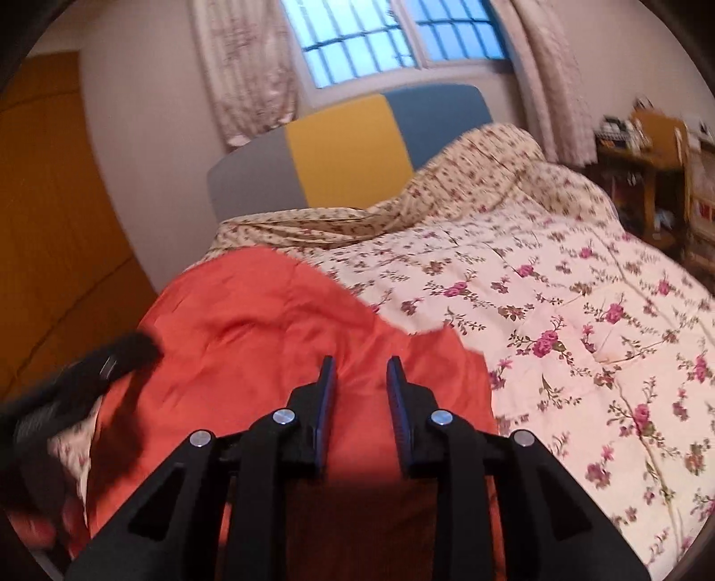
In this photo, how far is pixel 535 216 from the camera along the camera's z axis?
494mm

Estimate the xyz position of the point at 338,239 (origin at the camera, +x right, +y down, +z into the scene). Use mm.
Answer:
(-61, -194, 885)

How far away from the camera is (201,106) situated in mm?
914

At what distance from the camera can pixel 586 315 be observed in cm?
18.9

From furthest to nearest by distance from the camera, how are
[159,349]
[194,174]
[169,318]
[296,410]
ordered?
[194,174], [169,318], [159,349], [296,410]

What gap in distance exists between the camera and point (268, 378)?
0.366 feet

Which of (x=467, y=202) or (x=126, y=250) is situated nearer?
(x=467, y=202)

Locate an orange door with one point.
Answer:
(48, 223)

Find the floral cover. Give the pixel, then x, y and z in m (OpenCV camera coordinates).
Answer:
(581,335), at (0.192, 0.032, 0.176)

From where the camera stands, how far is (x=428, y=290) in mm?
303

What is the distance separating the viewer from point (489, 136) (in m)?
0.764

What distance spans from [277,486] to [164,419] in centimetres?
7.6

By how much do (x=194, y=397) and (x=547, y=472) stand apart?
0.425 ft

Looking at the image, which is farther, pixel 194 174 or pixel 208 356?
pixel 194 174

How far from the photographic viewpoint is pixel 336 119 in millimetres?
814

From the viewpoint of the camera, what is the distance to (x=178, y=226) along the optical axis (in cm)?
125.4

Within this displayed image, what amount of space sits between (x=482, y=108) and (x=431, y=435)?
3.726 feet

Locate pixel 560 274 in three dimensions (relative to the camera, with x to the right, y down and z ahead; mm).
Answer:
(230, -28, 247)

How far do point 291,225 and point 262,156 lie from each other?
298 millimetres
